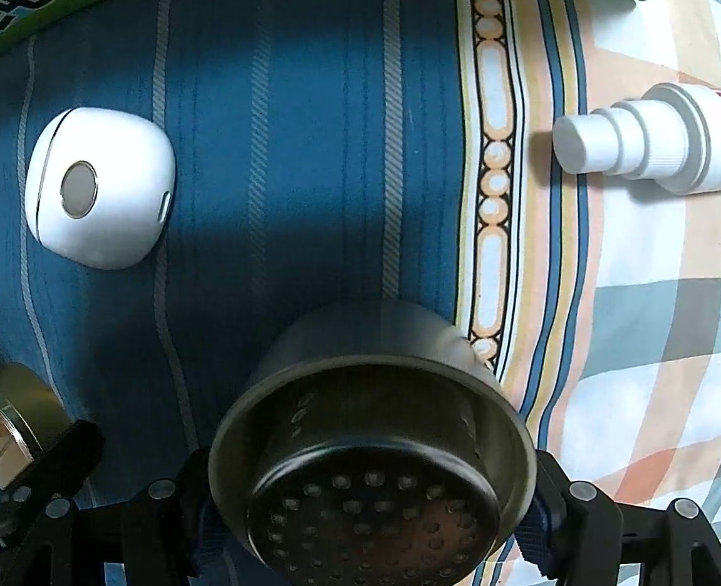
What's the depth of the steel perforated cup near (373,482) in this frame?
1) 11.5 centimeters 2) 6.1 centimeters
=> 2)
Could you estimate how far the point at (388,407) is from the camera?
1) 4.4 centimeters 2) 6.8 centimeters 3) 10.6 centimeters 4) 16.5 centimeters
=> 2)
Depth of the point at (407,529) from the viewer?
1) 1.9 centimeters 2) 3.5 centimeters 3) 6.5 centimeters
=> 3)
what is distance between the steel perforated cup near (373,482) and the point at (326,408)
1) 3.1 centimeters 2) 1.7 centimeters
=> 2)
Using depth, how far is the point at (388,407) from the point at (408,486)?
1) 1.5 centimeters 2) 2.6 centimeters
=> 1)
